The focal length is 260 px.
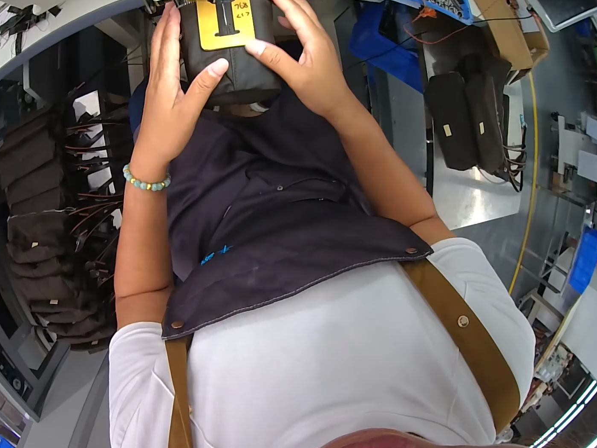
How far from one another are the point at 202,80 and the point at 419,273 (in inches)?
9.93

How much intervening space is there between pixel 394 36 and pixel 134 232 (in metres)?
0.995

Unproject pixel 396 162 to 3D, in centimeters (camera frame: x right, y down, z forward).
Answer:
(12.6, -7.6, 31.0)

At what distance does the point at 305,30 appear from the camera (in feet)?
0.651

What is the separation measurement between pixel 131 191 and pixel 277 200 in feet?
0.724

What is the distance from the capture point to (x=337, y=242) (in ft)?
0.788

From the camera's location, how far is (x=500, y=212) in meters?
0.749

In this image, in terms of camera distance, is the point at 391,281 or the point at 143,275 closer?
the point at 391,281

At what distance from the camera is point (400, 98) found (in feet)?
3.841

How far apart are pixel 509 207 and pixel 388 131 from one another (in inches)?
26.67

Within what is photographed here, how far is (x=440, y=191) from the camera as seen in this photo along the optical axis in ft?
2.046

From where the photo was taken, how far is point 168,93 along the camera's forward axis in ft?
0.628

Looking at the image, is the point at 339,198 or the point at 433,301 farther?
the point at 339,198

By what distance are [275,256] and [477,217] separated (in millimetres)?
771

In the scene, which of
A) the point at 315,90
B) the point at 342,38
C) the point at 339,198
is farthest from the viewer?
the point at 342,38

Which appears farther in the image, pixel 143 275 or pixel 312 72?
pixel 143 275

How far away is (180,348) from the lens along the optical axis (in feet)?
0.605

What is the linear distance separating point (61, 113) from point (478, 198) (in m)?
1.145

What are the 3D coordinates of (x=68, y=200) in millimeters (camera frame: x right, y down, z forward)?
(-509, -54, 418)

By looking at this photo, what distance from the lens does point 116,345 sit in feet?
0.719

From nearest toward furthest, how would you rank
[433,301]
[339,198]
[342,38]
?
[433,301], [339,198], [342,38]

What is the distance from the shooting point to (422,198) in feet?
1.133

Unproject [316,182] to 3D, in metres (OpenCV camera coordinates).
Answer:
(0.030, -0.067, 0.426)
